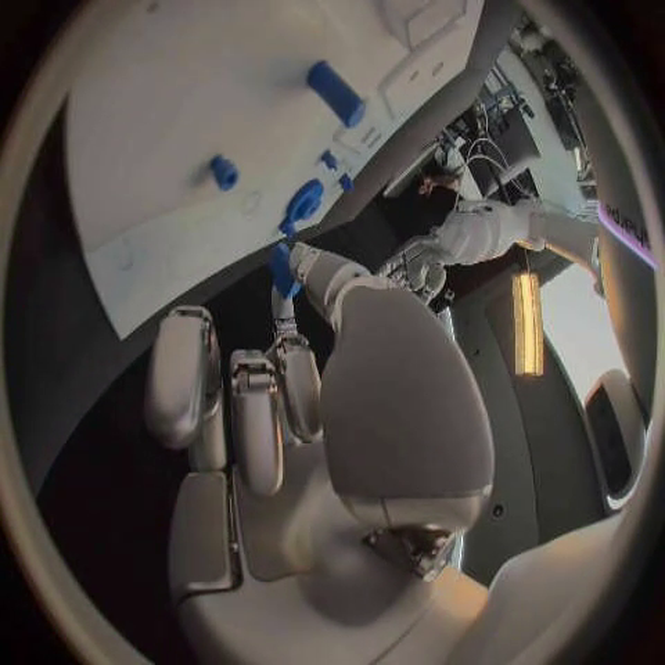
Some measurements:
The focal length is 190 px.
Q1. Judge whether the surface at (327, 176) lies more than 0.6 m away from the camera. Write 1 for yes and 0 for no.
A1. 0

